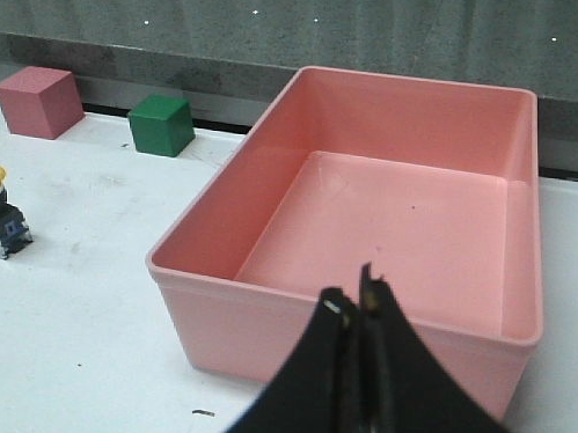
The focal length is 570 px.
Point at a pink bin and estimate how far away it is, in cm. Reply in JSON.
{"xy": [408, 175], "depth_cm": 60.8}
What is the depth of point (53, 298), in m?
0.466
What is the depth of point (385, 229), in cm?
53.3
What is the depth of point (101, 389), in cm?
39.6
